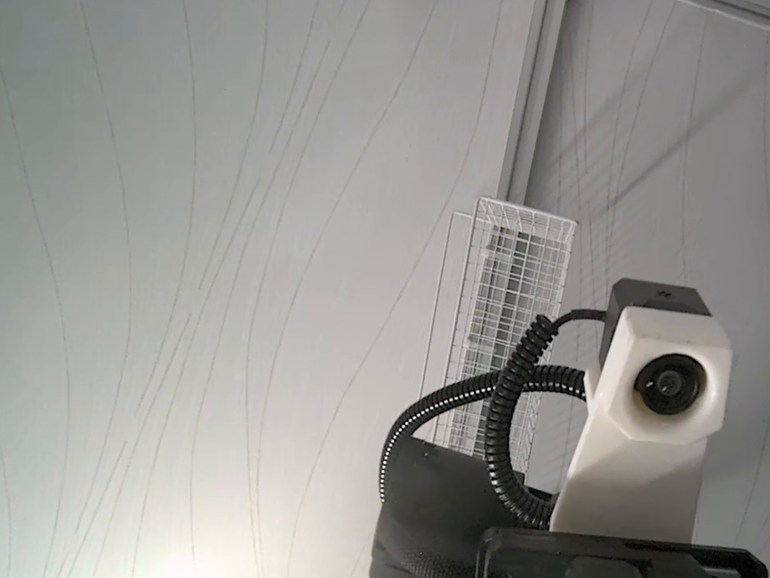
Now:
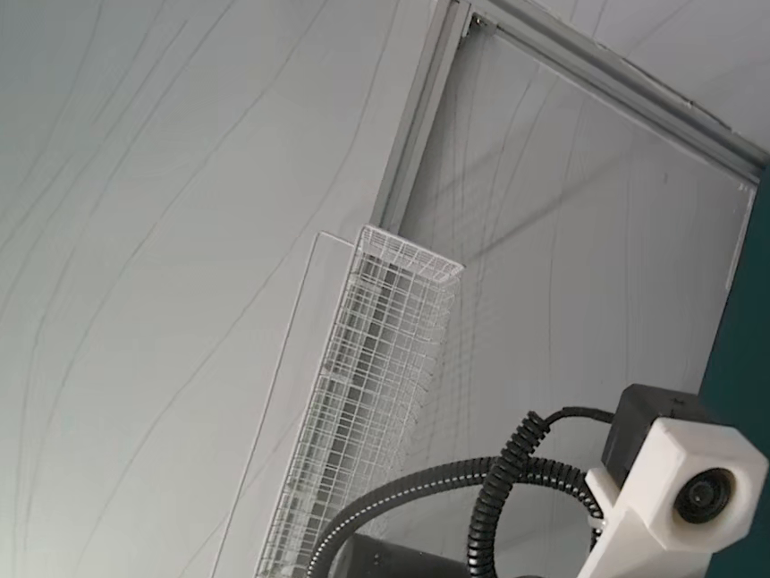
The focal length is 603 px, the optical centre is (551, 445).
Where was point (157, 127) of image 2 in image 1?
[315, 145]
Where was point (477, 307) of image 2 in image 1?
[608, 262]
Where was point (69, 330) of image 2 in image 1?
[268, 332]
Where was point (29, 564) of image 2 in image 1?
[260, 525]
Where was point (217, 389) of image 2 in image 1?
[382, 369]
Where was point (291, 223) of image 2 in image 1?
[428, 209]
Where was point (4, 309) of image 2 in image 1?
[222, 321]
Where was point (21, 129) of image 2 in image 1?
[219, 170]
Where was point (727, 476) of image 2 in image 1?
moved
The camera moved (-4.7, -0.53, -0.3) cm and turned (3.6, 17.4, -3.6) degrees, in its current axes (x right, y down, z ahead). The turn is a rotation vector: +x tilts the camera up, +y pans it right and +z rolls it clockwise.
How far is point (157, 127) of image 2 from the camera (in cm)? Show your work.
Match in image 1: (315, 145)
Lens distortion: small, but non-square pixels can throw off triangulation
Depth: about 52.8 cm
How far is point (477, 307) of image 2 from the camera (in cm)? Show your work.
Match in image 1: (608, 262)
Lens distortion: small, but non-square pixels can throw off triangulation
Depth: about 65.0 cm
